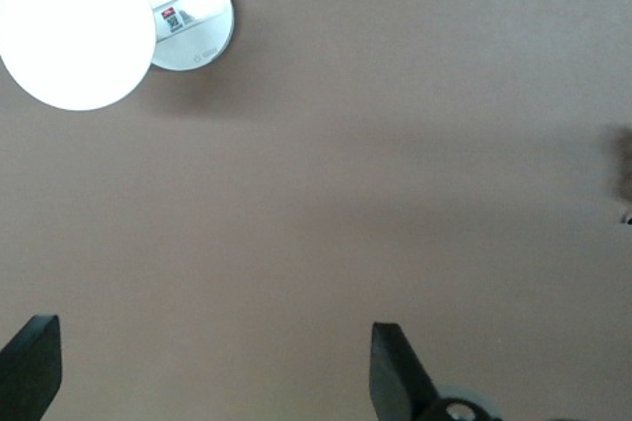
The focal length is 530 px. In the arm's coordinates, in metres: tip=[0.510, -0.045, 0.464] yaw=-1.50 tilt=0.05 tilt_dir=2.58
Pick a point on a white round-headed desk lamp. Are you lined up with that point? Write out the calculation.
White round-headed desk lamp: at (79, 27)
Spot straight below the gripper: (251, 155)
Gap right in the picture ~ -0.119 m
Gap up in the picture ~ 0.128 m
Picture right, in the arm's axes = (cos(yaw), sin(yaw)) = (cos(-1.50), sin(-1.50)) = (0.071, -0.997)
Picture up, in the arm's axes = (-sin(yaw), cos(yaw)) = (0.997, 0.071)
Move = gap right * picture right + gap up * picture up = -0.119 * (0.071, -0.997) + 0.128 * (0.997, 0.071) = (0.119, 0.128) m
New position = tip + move = (0.510, -0.045) + (0.119, 0.128) = (0.629, 0.083) m
Distance to move = sqrt(0.119**2 + 0.128**2) = 0.175 m
Lined up (within 0.02 m)? 0.175 >= 0.02, so no
